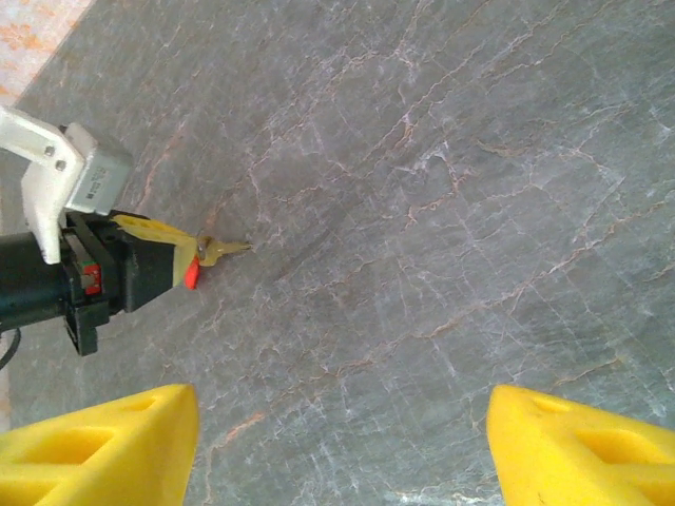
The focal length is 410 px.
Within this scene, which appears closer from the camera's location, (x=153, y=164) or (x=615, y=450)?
(x=615, y=450)

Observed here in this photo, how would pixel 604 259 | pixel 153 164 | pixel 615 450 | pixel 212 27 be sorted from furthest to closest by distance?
pixel 153 164 > pixel 212 27 > pixel 604 259 > pixel 615 450

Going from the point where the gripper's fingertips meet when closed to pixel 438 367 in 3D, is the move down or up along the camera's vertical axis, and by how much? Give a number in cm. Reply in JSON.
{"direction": "down", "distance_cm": 3.2}

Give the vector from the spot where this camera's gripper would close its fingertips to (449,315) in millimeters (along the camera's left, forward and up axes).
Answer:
(-60, 138, -2)

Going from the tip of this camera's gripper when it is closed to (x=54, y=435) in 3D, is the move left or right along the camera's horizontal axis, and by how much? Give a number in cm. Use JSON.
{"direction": "left", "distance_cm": 5.0}

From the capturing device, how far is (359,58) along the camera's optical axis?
0.901ft

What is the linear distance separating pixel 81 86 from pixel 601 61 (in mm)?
583

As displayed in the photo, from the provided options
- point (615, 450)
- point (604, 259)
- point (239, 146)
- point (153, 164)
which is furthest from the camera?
point (153, 164)

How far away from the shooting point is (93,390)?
1.562 feet

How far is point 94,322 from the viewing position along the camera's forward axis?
0.248m

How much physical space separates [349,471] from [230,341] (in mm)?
139

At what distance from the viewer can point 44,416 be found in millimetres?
555

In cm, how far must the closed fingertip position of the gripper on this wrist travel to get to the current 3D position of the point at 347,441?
19.6

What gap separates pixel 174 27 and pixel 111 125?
0.145 m

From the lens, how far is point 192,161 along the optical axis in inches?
14.95

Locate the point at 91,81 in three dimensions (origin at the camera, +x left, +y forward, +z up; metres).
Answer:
(0.315, 0.513, 0.211)

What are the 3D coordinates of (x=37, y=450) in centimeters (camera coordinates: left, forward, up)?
(4.9, 6.6, -3.3)

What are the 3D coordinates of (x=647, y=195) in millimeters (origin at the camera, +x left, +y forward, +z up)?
(-135, 181, 24)

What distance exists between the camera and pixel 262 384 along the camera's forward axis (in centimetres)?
31.5

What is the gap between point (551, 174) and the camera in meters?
0.204

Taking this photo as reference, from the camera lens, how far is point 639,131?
0.602 ft

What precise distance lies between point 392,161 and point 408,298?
0.085 m

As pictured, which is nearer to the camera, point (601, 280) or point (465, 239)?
point (601, 280)

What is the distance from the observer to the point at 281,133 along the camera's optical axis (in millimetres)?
315

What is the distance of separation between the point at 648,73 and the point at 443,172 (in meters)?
0.101

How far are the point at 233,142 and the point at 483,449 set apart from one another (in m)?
0.288

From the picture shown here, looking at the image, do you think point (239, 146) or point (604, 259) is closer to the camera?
point (604, 259)
